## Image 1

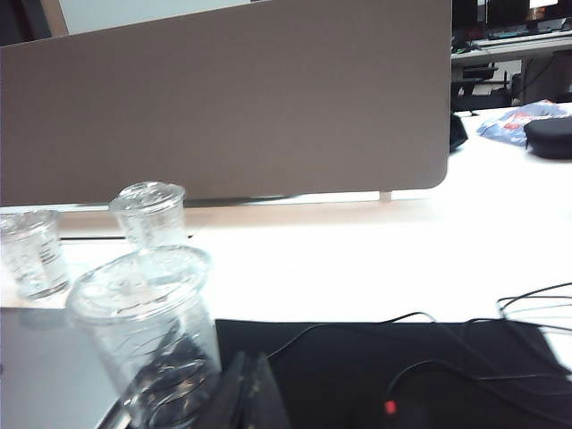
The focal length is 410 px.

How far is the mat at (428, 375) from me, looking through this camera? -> 350 mm
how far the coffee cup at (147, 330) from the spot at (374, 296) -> 288 mm
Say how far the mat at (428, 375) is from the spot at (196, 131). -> 570 mm
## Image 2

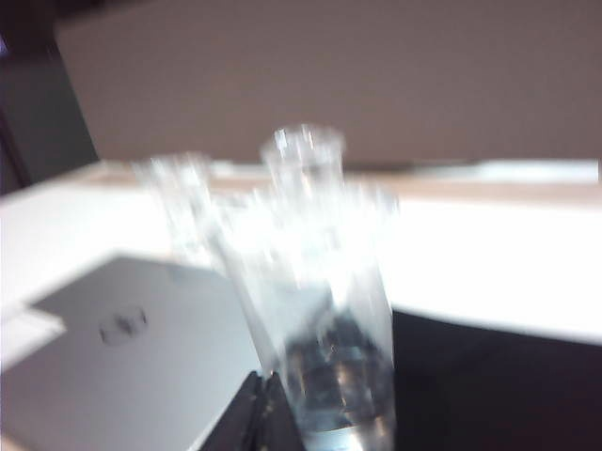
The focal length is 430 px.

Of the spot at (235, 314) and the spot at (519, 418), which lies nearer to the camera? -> the spot at (519, 418)
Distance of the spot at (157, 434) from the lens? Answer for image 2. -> 269 mm
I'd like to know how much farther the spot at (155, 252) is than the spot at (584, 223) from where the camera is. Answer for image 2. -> 120 mm
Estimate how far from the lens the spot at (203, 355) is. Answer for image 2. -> 332 mm
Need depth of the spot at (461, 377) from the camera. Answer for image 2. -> 293 mm
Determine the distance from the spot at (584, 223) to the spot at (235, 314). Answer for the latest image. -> 383 mm
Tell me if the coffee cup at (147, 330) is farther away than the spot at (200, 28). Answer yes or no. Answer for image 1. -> no
